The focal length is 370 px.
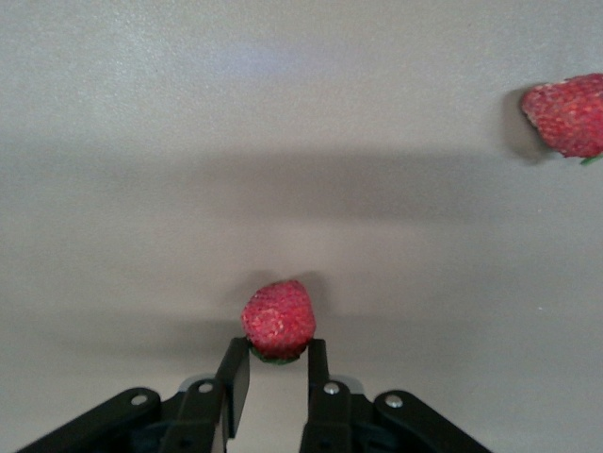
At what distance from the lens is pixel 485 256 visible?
0.17 m

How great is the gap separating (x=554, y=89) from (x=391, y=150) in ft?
0.21

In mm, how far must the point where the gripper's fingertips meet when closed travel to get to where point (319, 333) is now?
25

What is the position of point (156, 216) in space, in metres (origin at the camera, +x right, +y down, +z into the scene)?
(-0.064, -0.005, 0.158)

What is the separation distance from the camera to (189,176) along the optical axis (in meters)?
0.15

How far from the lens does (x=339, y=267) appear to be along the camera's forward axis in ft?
0.55

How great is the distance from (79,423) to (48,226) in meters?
0.09

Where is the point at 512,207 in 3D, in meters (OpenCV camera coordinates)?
(0.094, -0.009, 0.163)

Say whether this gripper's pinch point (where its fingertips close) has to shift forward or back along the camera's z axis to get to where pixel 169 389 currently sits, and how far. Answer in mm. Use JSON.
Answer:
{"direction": "forward", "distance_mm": 19}

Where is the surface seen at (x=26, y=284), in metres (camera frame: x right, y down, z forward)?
(-0.126, 0.026, 0.164)

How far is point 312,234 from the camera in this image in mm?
163

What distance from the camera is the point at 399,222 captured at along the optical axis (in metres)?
0.16

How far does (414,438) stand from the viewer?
95 millimetres

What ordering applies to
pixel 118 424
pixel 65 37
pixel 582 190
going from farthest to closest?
pixel 582 190, pixel 65 37, pixel 118 424

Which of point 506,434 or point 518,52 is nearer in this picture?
point 518,52

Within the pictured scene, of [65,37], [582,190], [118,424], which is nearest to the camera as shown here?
[118,424]

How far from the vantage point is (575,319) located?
18.2 cm

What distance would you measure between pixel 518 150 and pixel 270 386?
16.1 cm

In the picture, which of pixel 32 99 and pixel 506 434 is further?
pixel 506 434

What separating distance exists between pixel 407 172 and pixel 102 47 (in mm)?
131

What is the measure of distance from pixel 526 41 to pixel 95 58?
0.17 m

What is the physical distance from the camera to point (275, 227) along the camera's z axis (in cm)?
16.1

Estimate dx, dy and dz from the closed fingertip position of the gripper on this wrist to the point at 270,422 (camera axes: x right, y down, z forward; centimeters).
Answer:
(-0.7, 4.3, 2.8)

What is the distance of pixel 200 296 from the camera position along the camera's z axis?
16.9cm

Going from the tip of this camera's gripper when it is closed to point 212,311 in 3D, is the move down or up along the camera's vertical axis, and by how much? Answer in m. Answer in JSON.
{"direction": "up", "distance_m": 0.020}

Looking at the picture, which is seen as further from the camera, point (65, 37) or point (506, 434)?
point (506, 434)

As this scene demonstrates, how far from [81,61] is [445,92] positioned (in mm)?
144
